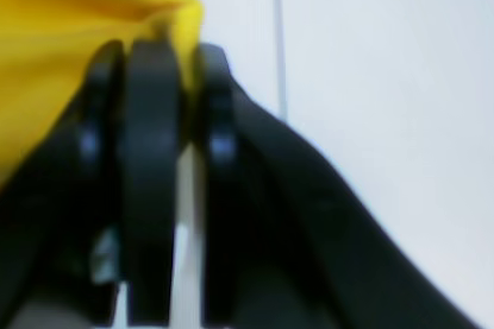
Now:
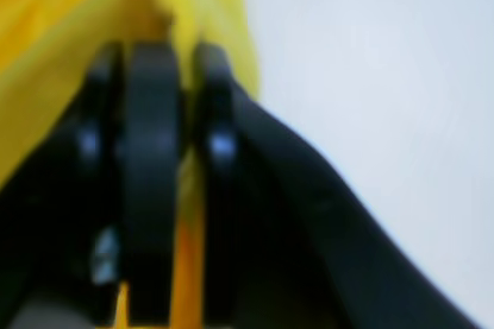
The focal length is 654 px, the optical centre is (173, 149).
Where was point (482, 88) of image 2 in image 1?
out of view
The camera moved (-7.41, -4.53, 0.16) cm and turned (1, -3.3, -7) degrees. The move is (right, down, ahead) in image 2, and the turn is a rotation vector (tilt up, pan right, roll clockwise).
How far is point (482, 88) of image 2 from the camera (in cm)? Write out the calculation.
In image 1: out of view, so can't triangulate
Estimated depth ≈ 23.0 cm
